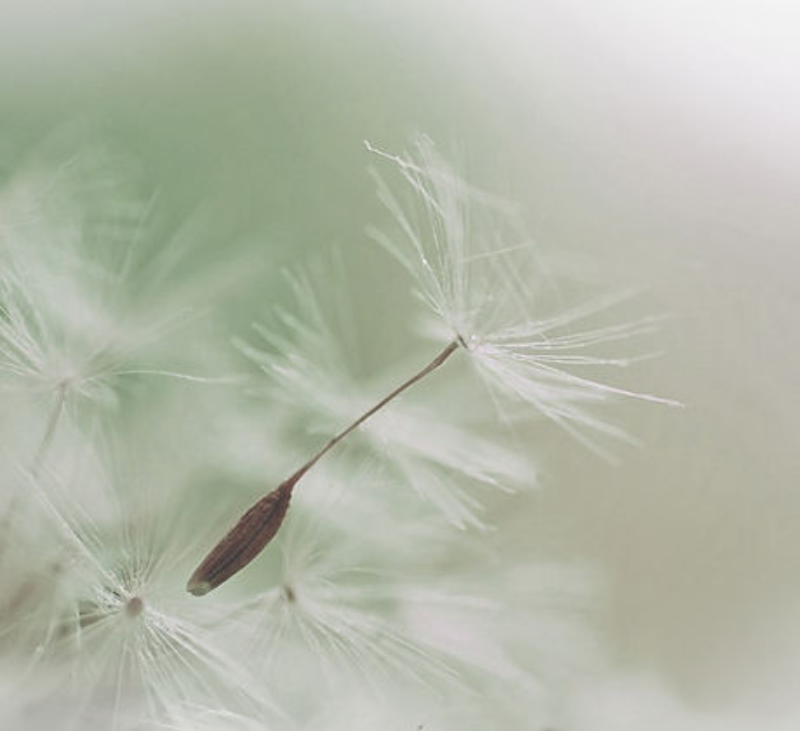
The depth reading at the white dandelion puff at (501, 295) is 57 mm.
